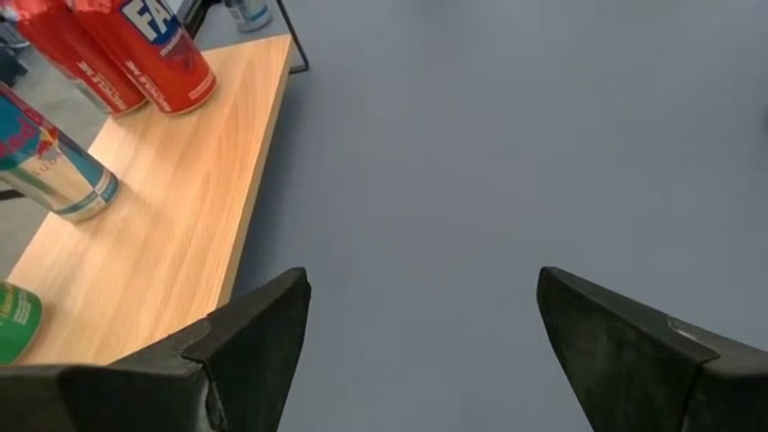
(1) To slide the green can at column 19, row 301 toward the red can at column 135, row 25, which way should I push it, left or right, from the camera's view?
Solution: right
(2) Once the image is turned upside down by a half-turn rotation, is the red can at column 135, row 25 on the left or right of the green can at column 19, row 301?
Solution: left
